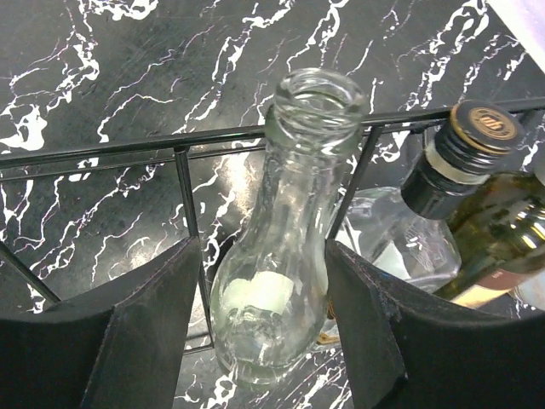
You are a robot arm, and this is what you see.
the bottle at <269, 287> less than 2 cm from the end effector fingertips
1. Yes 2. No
2
